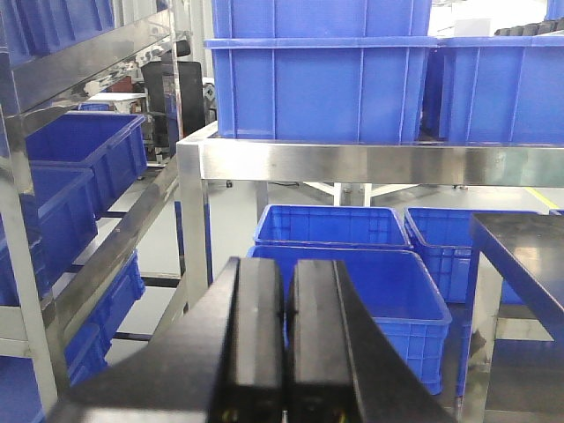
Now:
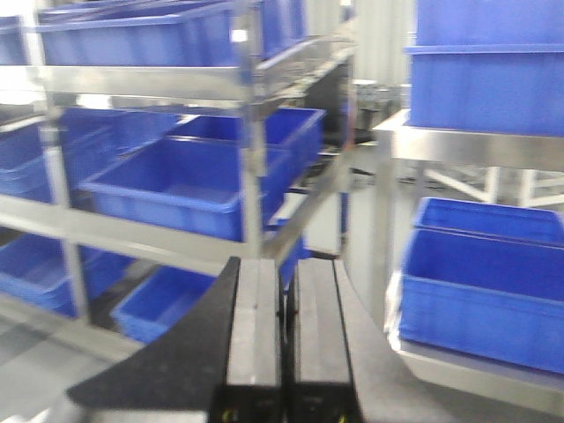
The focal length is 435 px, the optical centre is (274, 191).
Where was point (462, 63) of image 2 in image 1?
[270, 61]
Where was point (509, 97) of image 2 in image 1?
[325, 100]
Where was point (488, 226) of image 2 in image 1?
[330, 228]
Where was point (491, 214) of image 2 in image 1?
[331, 216]
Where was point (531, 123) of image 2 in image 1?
[350, 129]
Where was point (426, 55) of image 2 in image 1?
[227, 51]
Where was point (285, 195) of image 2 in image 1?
[99, 222]
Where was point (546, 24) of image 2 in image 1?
[355, 14]
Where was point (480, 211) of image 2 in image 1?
[321, 215]
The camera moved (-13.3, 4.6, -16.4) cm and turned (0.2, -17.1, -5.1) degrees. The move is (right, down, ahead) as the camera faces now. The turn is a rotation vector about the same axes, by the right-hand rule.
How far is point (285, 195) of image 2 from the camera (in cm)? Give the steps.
Same point in image 1: (99, 222)
Lens distortion: small
With the camera's turn undone = (99, 222) rotated by (-0.2, 17.1, 5.1) degrees = (235, 212)
Shift in x = 235 - 285 = -50 px
Pixels from centre = 235 - 274 = -39 px
Depth = (focal length * move right - pixels from centre * move ahead) / shift = (435 * (-13.3) - (-39) * (-16.4)) / (-50) = (-5785.5 - 639.6) / (-50) = -6425.1 / (-50) = 128.5 cm
